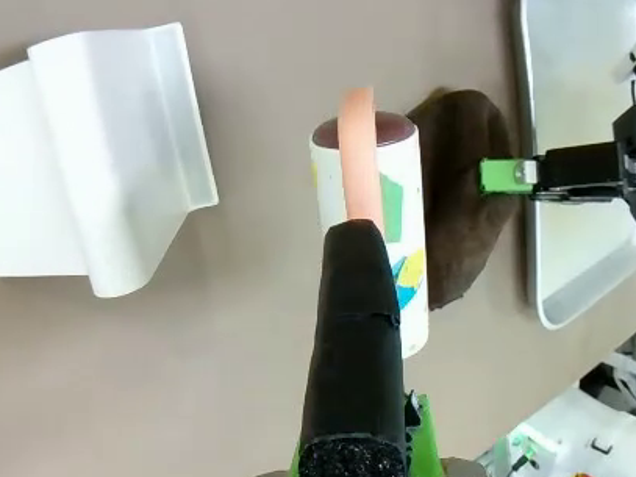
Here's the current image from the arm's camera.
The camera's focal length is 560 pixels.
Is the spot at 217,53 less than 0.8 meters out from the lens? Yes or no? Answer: Yes
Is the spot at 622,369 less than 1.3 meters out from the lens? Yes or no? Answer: No
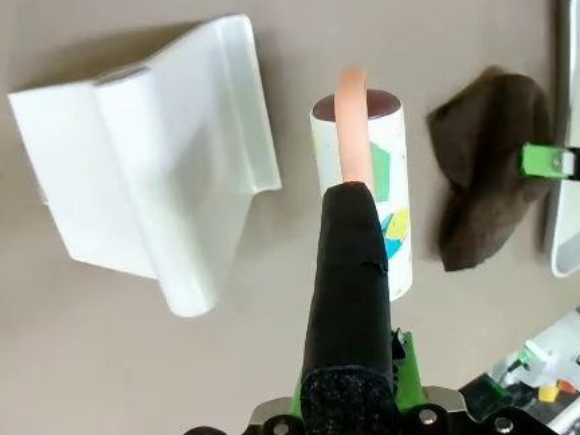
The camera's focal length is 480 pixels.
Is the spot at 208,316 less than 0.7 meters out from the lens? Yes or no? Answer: Yes
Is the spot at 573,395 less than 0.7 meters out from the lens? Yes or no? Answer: No
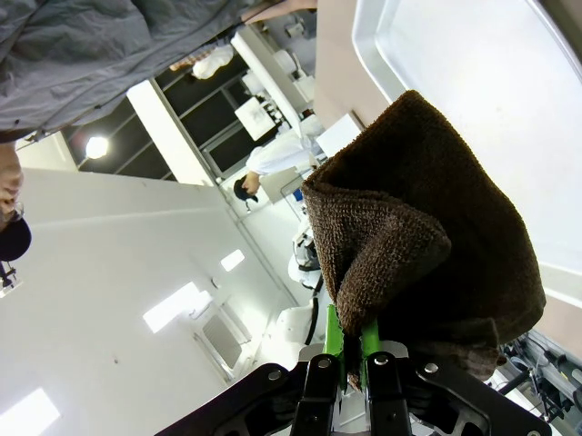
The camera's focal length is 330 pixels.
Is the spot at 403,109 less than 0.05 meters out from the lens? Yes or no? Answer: No
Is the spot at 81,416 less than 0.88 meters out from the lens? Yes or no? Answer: No
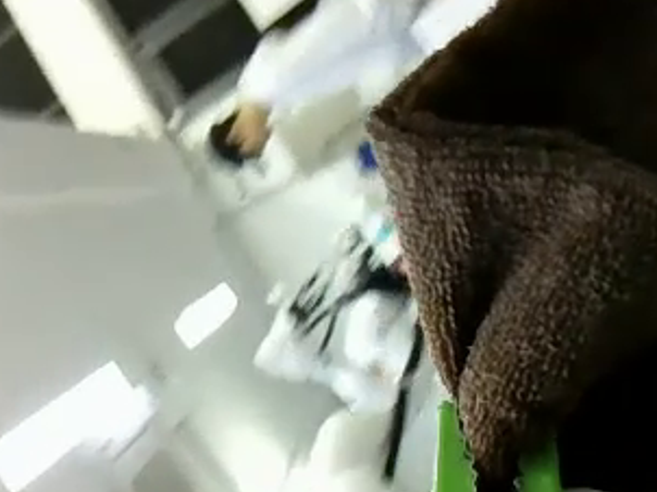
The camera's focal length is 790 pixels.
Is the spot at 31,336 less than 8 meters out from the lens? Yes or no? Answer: Yes
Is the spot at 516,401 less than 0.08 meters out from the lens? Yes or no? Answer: No
